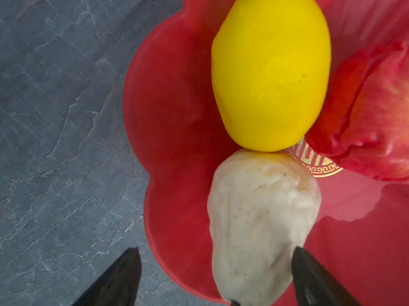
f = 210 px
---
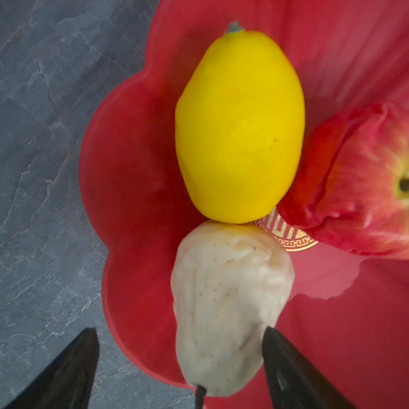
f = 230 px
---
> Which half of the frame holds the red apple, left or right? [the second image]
right
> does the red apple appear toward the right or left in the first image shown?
right
